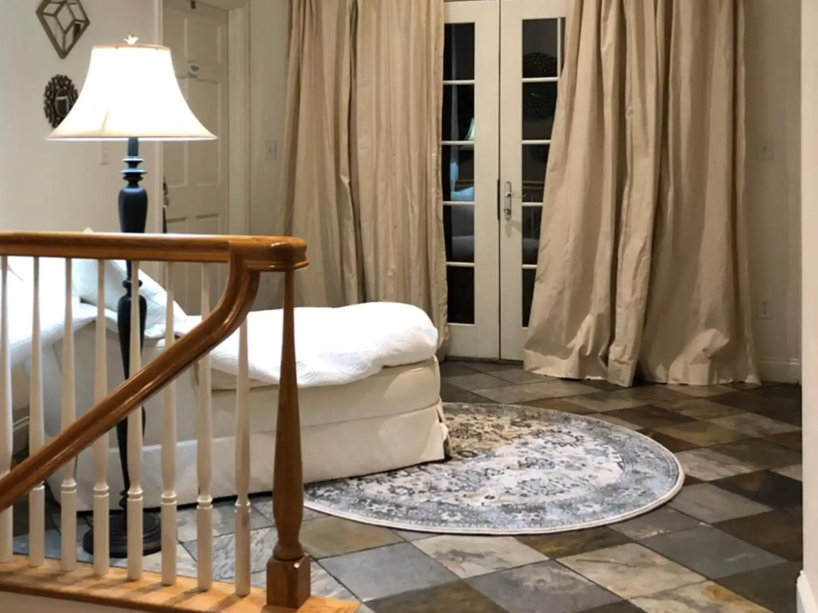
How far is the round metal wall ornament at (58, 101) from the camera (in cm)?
400.0
